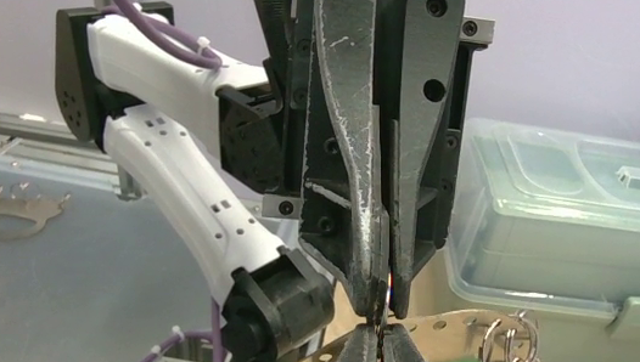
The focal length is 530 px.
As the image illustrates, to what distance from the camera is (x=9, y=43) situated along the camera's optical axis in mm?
899

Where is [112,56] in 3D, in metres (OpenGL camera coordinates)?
(-0.162, 0.098, -0.451)

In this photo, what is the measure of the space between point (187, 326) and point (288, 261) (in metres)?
0.181

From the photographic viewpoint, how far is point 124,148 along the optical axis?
48.9 cm

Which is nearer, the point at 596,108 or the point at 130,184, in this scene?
the point at 596,108

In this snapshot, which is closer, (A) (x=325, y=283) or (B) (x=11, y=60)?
(A) (x=325, y=283)

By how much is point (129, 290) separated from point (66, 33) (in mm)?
278

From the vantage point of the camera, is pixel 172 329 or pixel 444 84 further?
pixel 172 329

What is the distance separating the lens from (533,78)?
0.609 metres

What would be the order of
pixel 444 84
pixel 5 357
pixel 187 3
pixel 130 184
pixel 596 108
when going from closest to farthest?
pixel 444 84 < pixel 5 357 < pixel 596 108 < pixel 187 3 < pixel 130 184

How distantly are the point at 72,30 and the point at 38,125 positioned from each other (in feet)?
1.812

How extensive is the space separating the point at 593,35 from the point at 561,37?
3.5 centimetres

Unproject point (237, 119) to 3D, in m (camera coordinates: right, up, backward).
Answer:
(-0.049, 0.037, -0.342)

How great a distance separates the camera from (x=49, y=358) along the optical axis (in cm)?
52.2

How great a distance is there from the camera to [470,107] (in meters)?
0.643

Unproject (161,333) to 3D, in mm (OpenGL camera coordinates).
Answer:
(-161, -158, -557)

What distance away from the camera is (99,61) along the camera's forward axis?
46.5 cm

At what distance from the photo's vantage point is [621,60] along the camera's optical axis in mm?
579

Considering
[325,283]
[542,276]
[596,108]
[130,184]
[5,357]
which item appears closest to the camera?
[325,283]

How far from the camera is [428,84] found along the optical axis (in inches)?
7.20

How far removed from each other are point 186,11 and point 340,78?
1.819 feet

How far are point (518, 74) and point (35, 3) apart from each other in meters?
0.696

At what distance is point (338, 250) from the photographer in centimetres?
19.1
